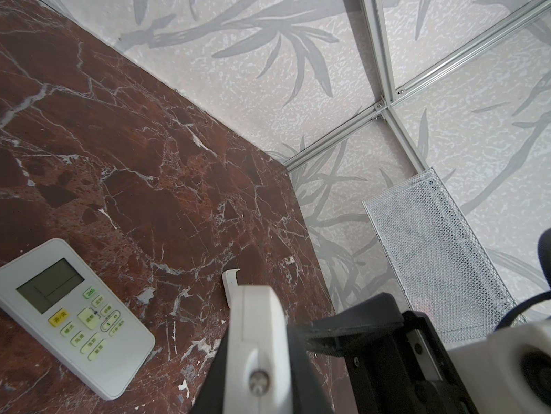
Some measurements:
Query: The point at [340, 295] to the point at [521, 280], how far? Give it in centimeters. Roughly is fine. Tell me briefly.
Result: Somewhere around 41 cm.
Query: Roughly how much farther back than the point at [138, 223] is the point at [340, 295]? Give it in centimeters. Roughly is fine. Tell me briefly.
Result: The gap is 46 cm.
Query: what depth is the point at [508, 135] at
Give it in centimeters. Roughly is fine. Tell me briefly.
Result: Looks like 61 cm.
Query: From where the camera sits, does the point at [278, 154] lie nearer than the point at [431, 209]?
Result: no
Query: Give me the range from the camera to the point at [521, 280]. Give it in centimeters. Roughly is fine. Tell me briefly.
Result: Around 55 cm.
